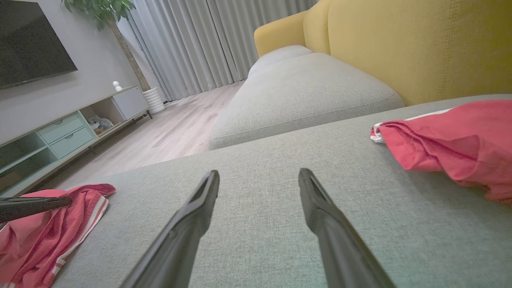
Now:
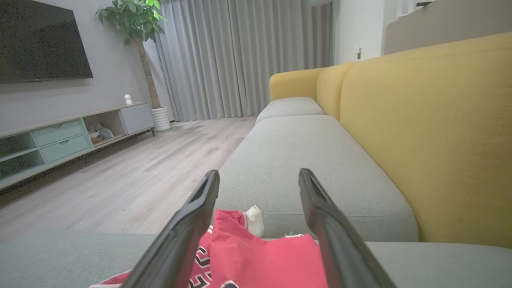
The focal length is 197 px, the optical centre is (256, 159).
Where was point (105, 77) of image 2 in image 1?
[89, 67]
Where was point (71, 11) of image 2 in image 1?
[36, 3]
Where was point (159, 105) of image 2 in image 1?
[148, 86]
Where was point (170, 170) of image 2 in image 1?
[176, 141]
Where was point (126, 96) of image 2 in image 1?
[114, 83]
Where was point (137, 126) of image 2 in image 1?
[133, 111]
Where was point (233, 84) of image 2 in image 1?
[217, 49]
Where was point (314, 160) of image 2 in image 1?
[308, 80]
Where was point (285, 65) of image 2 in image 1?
[267, 17]
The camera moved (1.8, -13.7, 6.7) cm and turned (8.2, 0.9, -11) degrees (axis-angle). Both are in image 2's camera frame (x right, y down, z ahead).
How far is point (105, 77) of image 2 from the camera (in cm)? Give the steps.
In image 1: (89, 67)
Lens distortion: too large to triangulate
Estimated depth ≈ 249.7 cm
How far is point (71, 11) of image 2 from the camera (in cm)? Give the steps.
In image 1: (36, 3)
Lens distortion: too large to triangulate
Estimated depth ≈ 198.9 cm
